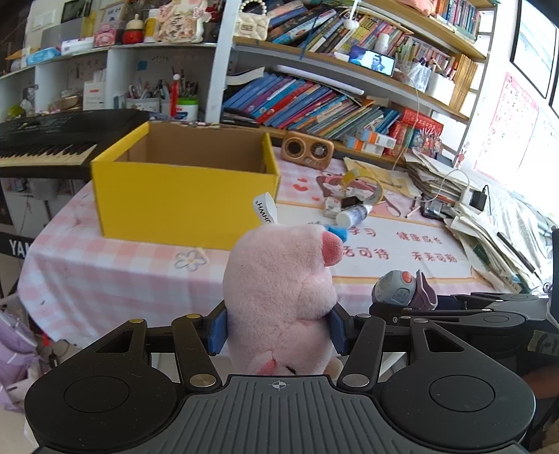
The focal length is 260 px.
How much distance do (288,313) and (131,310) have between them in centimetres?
30.5

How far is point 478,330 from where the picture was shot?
4.34 inches

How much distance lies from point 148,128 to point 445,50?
1.060 metres

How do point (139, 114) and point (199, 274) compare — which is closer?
point (199, 274)

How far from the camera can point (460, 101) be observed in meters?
0.742

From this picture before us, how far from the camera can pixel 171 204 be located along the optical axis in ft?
0.965

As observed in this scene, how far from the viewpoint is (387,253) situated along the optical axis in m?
0.432

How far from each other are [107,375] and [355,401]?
0.066 metres

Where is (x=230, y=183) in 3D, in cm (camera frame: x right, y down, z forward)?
(-5.6, -6.5, 28.7)

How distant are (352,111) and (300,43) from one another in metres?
0.300

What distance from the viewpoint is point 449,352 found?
0.064 metres

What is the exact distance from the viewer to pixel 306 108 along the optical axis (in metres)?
0.794

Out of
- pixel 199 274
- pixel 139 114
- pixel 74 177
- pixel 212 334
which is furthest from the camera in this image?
pixel 139 114

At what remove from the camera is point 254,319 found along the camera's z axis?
4.66 inches

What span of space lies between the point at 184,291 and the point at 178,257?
1.79 inches

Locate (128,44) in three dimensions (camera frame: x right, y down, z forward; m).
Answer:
(-0.491, -0.638, 0.552)

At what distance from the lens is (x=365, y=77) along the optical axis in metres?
0.734

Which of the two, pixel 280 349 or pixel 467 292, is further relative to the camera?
pixel 467 292

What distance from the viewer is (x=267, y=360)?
11.2 centimetres

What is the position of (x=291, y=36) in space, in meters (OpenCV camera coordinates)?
(0.033, -0.633, 0.622)

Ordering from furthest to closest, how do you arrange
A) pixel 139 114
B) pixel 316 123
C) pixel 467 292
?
pixel 316 123 > pixel 139 114 > pixel 467 292

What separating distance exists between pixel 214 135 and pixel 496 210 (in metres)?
1.435

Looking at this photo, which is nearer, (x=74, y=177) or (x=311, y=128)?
(x=74, y=177)
